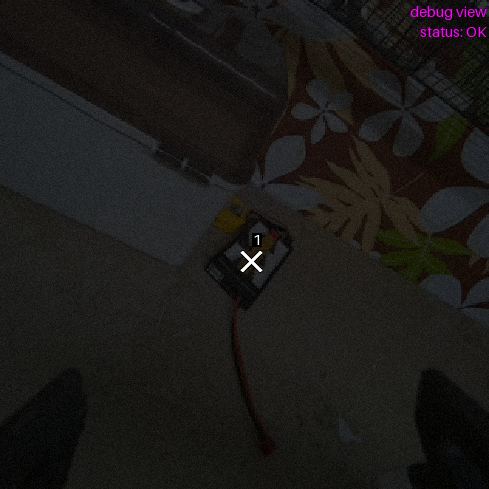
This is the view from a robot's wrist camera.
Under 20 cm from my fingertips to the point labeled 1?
No.
